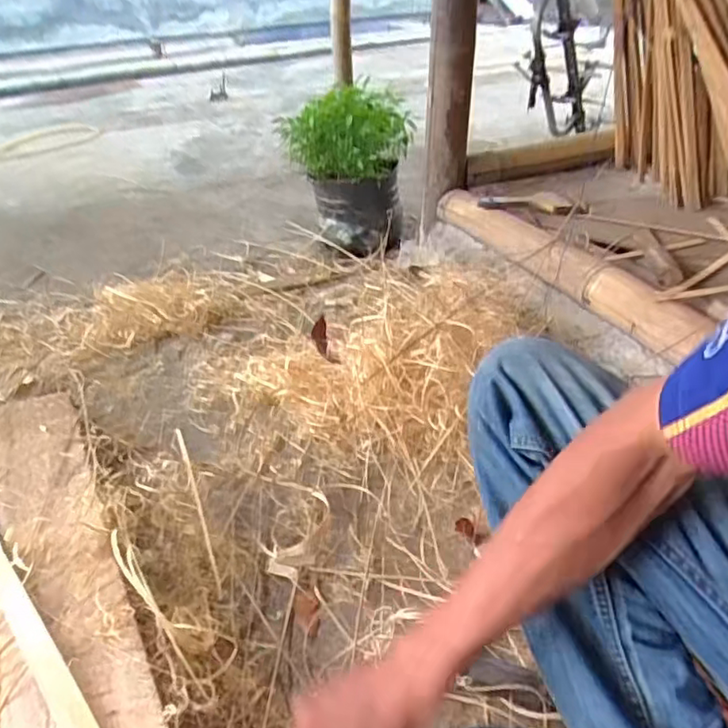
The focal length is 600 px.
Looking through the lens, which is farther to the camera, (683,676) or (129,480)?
(129,480)

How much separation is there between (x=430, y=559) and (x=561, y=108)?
1219mm

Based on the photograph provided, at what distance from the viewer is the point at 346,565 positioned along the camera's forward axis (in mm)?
760

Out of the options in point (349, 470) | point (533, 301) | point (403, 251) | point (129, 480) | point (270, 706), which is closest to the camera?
point (270, 706)

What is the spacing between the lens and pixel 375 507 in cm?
82.1

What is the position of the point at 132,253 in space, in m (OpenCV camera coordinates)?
(-0.669, -0.320, 1.742)

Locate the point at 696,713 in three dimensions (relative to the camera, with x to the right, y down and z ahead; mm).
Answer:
(247, 259, 447)

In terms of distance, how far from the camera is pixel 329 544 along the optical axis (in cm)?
79.2

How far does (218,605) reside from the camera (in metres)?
0.71

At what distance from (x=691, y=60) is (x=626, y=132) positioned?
0.27 meters

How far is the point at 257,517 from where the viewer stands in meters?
0.82

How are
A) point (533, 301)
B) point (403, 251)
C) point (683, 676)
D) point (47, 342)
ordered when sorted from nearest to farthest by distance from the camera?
1. point (683, 676)
2. point (533, 301)
3. point (47, 342)
4. point (403, 251)

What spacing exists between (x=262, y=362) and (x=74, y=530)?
0.46 meters

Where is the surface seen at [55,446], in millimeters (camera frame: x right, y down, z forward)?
(-440, 117, 857)

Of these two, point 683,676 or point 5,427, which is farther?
point 5,427

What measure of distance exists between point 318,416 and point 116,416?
378mm

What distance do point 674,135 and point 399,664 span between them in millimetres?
1209

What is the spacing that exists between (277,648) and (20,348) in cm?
89.7

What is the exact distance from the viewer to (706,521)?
0.43 m

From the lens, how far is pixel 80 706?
51.5cm

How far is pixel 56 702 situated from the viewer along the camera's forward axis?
52.3 centimetres

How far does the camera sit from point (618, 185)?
1257 millimetres

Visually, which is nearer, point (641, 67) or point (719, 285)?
point (719, 285)
